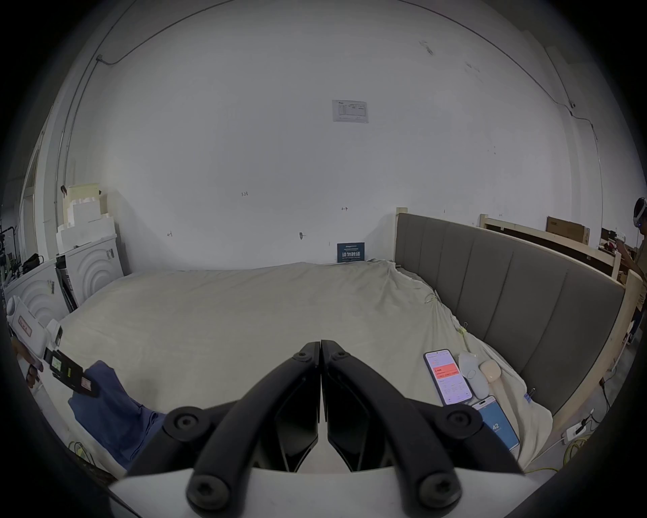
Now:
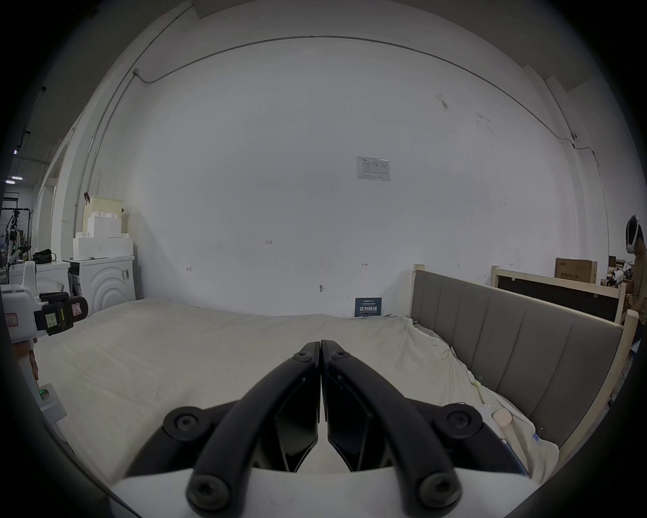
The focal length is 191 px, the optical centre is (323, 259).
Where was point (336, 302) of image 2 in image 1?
[317, 247]
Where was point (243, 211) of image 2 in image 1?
[216, 167]
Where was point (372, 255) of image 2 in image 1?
[352, 198]
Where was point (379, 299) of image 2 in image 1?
[362, 244]
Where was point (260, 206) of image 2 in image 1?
[233, 159]
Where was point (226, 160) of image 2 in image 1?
[196, 119]
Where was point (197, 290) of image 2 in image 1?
[180, 253]
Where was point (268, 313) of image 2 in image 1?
[251, 266]
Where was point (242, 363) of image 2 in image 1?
[221, 316]
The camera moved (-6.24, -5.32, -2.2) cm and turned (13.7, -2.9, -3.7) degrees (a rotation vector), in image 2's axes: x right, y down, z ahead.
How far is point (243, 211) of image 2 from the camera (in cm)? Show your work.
Match in image 1: (216, 167)
Lens distortion: too large to triangulate
Depth: about 117.1 cm
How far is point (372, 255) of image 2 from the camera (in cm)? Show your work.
Match in image 1: (352, 198)
Lens distortion: small
With the camera's turn undone = (352, 198) rotated by (-13.7, 2.9, 3.7) degrees = (363, 247)
Shift in x = 363 - 372 = -9 px, too small to triangulate
Depth: about 118.9 cm
